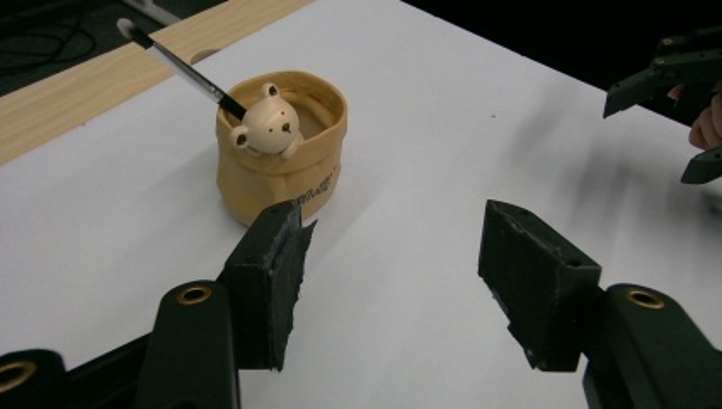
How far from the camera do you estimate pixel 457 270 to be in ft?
0.860

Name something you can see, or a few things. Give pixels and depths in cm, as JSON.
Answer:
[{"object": "thin black-and-white stick", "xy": [176, 67], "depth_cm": 18.5}, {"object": "pot", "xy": [281, 161], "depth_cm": 20.2}]

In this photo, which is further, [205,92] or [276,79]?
[276,79]

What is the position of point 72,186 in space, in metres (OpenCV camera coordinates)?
(-0.197, -0.012, 0.250)

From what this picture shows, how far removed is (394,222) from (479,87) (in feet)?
0.709

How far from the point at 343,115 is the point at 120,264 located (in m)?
0.164

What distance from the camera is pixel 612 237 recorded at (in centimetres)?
30.5

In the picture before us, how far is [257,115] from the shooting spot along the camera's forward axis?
0.176m

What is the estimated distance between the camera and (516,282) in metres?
0.082

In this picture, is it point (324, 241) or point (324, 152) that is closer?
point (324, 152)

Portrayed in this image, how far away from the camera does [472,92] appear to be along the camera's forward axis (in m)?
0.396

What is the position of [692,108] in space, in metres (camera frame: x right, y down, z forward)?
(0.251, -0.073, 0.278)

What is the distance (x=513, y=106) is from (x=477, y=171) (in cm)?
11.8

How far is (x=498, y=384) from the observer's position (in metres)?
0.220

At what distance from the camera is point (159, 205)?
253 mm

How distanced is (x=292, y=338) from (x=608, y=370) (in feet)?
0.592

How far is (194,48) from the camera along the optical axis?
1.316 feet

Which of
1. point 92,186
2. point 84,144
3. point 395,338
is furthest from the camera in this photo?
point 84,144
